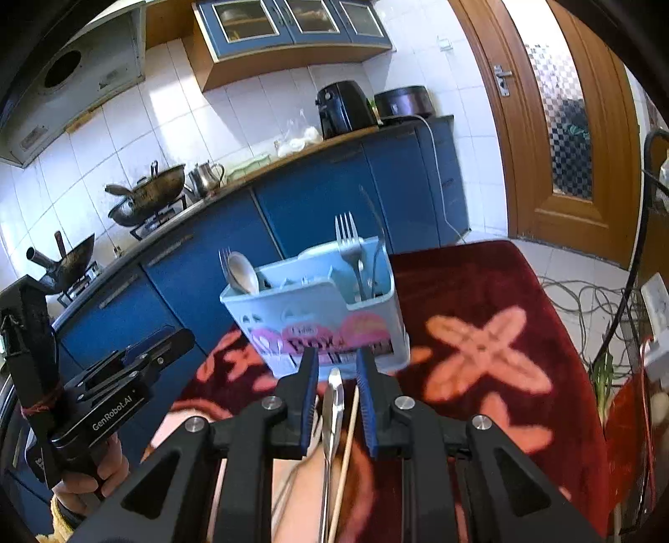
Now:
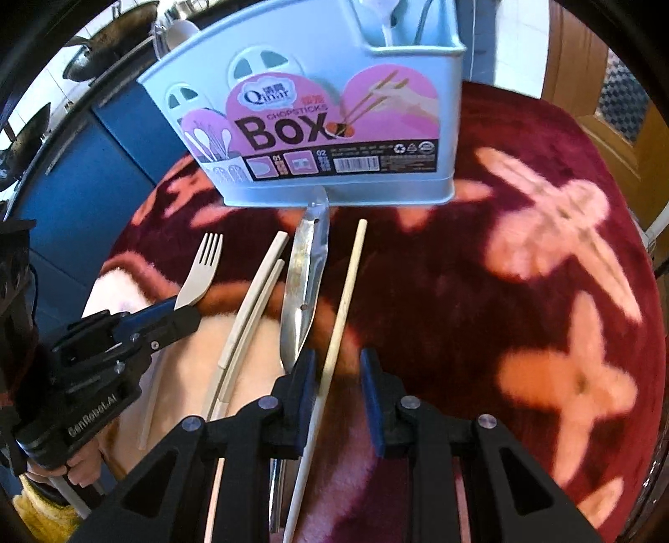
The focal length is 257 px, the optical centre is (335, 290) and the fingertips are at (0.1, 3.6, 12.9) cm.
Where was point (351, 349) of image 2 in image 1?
[357, 450]
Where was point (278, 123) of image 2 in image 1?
[309, 341]
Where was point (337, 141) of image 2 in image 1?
[340, 349]
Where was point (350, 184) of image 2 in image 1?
[350, 365]
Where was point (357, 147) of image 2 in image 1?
[350, 349]
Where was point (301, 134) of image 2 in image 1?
[321, 346]
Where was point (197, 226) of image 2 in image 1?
[259, 391]
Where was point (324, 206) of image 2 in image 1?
[337, 380]
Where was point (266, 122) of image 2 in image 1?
[303, 341]
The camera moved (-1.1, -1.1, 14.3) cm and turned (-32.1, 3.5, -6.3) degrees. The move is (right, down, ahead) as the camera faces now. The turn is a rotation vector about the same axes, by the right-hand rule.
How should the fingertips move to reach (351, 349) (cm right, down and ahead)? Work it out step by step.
Match in image 1: (357, 450)
Lens distortion: too large to triangulate
Depth ≈ 12.1 cm
Right of the camera = (x − centre x) × depth / focal length = (351 − 335) × 12.1 / 257 = 0.8 cm
Down from the camera = (y − centre y) × depth / focal length = (349 − 290) × 12.1 / 257 = 2.8 cm
From the fingertips = (right, down, depth) − fingertips = (0.8, 2.8, 12.1) − (0.1, 3.6, 12.9) = (0.7, -0.8, -0.8) cm
Between the fingers? yes
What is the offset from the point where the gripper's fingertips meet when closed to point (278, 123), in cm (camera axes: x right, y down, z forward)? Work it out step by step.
Match in image 1: (309, 341)
Lens distortion: too large to triangulate
Depth ≈ 11.6 cm
Right of the camera ≈ -3.1 cm
Down from the camera ≈ -9.1 cm
From the fingertips = (right, down, depth) − fingertips = (-3.1, -9.1, 11.6) − (0.1, 3.6, 12.9) = (-3.2, -12.7, -1.3) cm
Between the fingers? no
